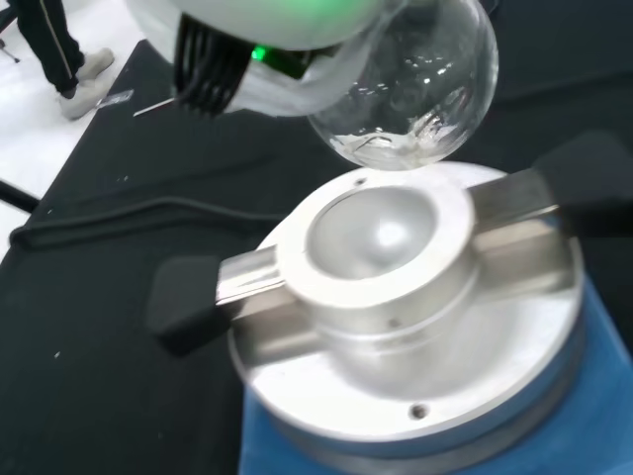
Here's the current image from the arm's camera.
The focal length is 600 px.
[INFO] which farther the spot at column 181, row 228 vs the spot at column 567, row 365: The spot at column 181, row 228
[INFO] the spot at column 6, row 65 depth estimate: 347.4cm
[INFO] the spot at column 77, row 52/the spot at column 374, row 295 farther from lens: The spot at column 77, row 52
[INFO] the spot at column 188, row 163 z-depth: 55.2cm
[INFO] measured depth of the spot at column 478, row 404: 19.7cm
